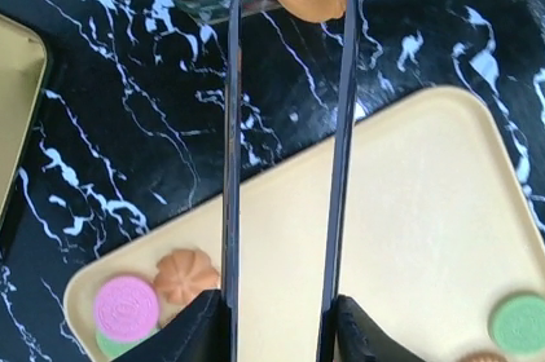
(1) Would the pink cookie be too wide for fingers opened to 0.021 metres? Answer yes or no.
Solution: yes
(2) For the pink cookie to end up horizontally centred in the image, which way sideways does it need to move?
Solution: right
